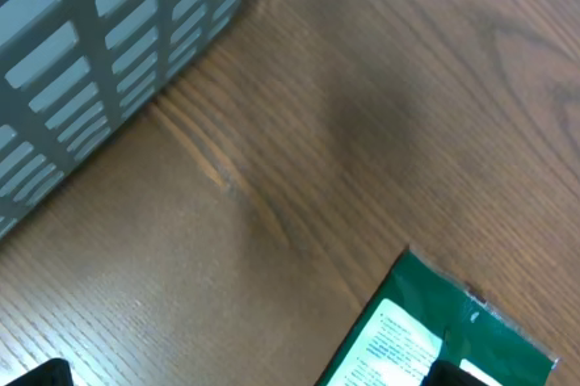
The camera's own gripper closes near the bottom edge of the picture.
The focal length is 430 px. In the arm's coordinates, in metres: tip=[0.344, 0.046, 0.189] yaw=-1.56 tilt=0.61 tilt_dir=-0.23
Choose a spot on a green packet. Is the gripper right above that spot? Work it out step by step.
Green packet: pixel (427, 321)
Going straight down, the gripper lands at: (195, 322)
Offset right in the image ≈ 0.163 m
Offset up in the image ≈ 0.001 m
Image right, in the arm's axes = (cos(yaw), sin(yaw)) = (cos(-1.56), sin(-1.56)) = (0.011, -1.000)
Image up, in the arm's axes = (-sin(yaw), cos(yaw)) = (1.000, 0.011)
Move = offset right * image right + offset up * image up = 0.163 * (0.011, -1.000) + 0.001 * (1.000, 0.011) = (0.003, -0.163) m
New position = tip + move = (0.344, 0.046) + (0.003, -0.163) = (0.347, -0.117) m
Length of the move = sqrt(0.003^2 + (-0.163)^2) = 0.163 m
Lined up (within 0.02 m)? 0.163 >= 0.02, so no
